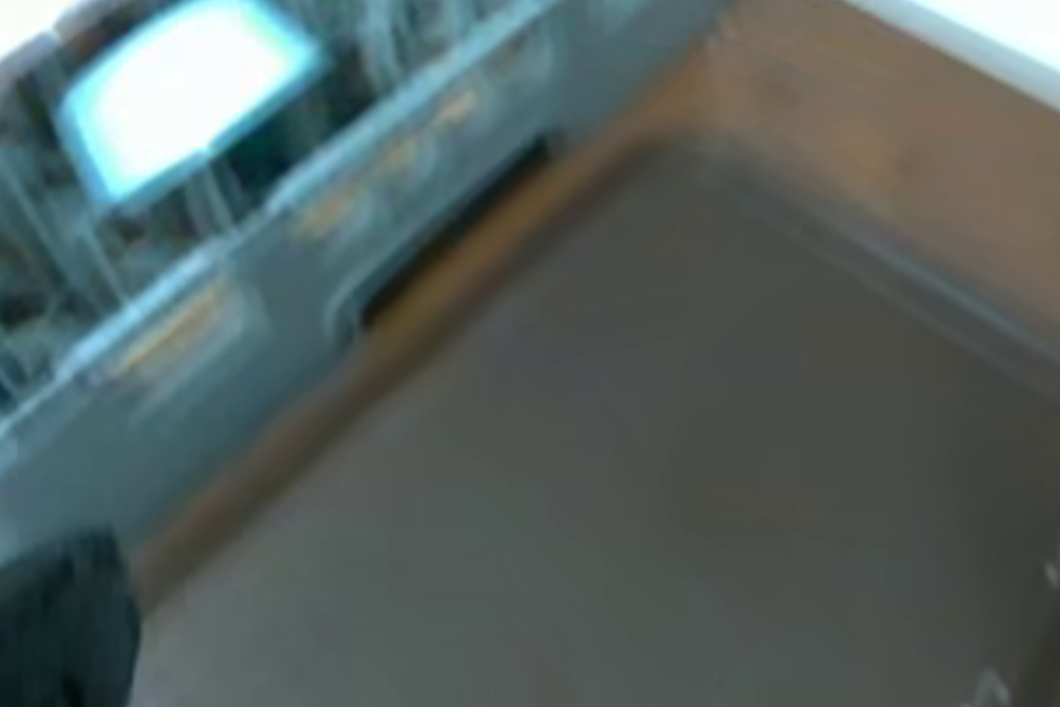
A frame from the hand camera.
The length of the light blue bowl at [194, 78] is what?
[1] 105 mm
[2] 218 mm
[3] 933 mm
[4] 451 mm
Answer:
1
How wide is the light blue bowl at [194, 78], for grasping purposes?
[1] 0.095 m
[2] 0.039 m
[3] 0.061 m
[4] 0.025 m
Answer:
3
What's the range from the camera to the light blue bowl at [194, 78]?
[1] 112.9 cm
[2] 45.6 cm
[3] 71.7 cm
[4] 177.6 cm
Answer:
2
